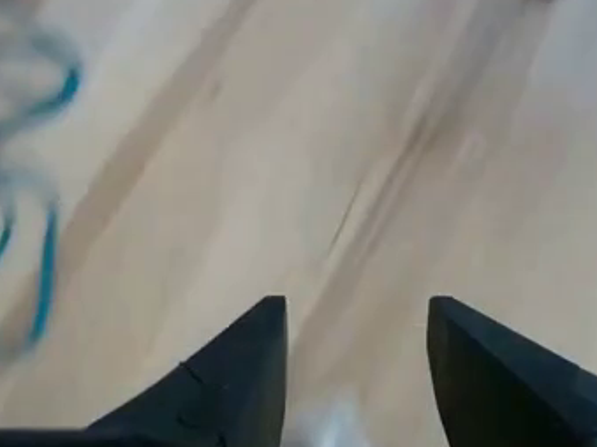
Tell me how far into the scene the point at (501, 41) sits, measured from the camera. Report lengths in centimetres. Approx. 27.7 cm
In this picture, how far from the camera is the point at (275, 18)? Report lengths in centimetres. Approx. 27.5 cm
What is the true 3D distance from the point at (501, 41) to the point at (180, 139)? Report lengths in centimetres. Approx. 16.1 cm
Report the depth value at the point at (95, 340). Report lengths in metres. Approx. 0.223 m
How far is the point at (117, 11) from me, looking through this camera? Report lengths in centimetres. Approx. 27.2 cm
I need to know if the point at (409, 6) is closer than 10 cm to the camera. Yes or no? No
